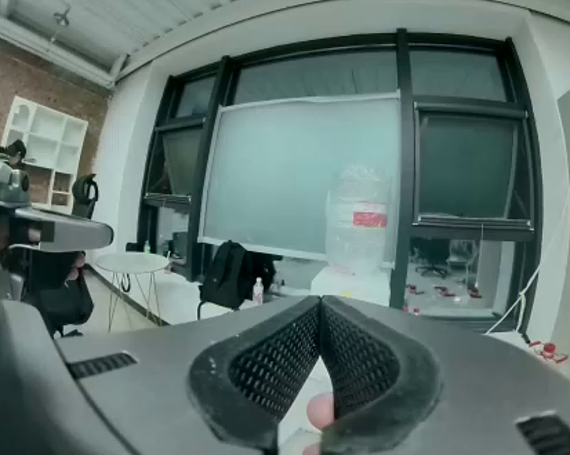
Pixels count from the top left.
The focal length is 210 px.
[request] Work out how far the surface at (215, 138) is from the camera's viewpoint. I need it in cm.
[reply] It's roughly 184.6 centimetres from the lens.
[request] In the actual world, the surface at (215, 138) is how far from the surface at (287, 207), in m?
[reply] ~1.005 metres
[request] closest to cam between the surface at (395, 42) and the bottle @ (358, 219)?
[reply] It looks like the bottle @ (358, 219) is nearer.
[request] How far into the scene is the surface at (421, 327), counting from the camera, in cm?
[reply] The surface at (421, 327) sits about 7.2 centimetres away.
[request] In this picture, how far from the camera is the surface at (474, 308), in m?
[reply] I'd say 1.091 metres.
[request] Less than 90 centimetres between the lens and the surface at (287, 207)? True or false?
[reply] false
